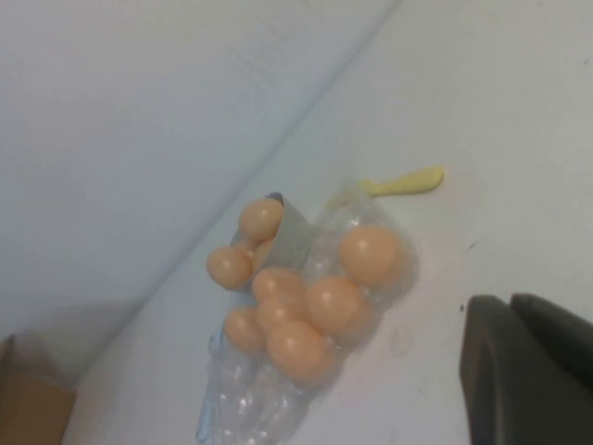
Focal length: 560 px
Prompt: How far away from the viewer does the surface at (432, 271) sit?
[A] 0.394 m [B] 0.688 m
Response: A

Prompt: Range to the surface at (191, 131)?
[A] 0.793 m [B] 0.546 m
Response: A

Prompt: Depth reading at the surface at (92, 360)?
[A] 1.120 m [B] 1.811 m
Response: A

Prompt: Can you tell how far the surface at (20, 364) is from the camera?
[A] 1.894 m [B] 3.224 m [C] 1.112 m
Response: C

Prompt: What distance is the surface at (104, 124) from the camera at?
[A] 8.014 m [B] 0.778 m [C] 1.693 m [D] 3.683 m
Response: B

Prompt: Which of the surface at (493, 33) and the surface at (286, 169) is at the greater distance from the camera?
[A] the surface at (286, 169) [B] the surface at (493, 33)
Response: A

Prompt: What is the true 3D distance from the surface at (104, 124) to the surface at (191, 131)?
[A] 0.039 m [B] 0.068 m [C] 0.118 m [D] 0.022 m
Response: C

